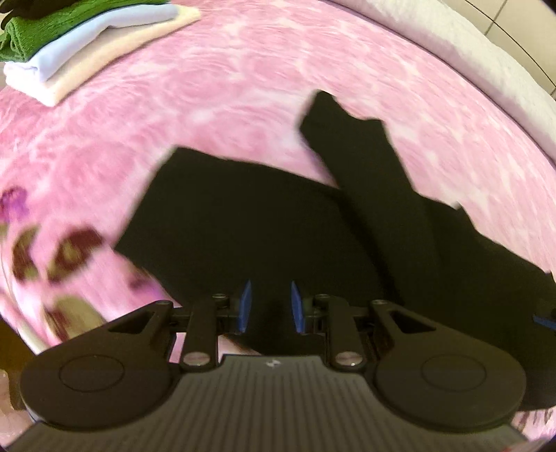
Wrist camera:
Determine whether the point at (387, 17) is positioned at a distance of less than 90 centimeters from the camera. Answer yes or no. yes
how far away is the point at (191, 16) from the camera in this shot
Report lengths in cm. ~33.7 centimeters
Nearer to camera: the point at (202, 63), or the point at (479, 265)? the point at (479, 265)
Range to the point at (80, 70) (cm)? ~22.3 centimeters
How far off is the point at (191, 16) from the point at (379, 190) (cm)? ~42.9 centimeters
How far is the point at (484, 310) from where the picture was taken (cm)? ~21.1 centimeters
In this picture, how far from the camera is the point at (379, 190) (cm)? ~24.5 centimeters
